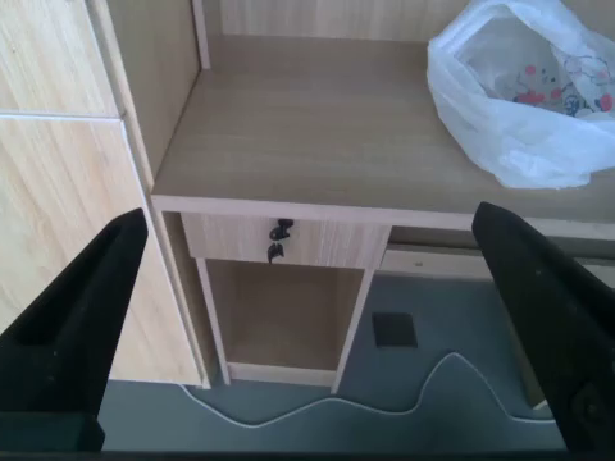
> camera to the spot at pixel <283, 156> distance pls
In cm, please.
56.1
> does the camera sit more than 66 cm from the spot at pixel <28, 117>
No
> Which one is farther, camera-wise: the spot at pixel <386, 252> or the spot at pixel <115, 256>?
spot at pixel <386, 252>
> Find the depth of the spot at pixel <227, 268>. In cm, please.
82.8
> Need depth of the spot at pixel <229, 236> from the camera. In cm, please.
56.0
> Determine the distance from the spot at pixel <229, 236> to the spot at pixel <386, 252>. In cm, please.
21.6
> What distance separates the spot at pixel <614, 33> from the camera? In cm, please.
78.7
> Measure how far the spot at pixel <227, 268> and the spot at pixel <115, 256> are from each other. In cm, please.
73.6
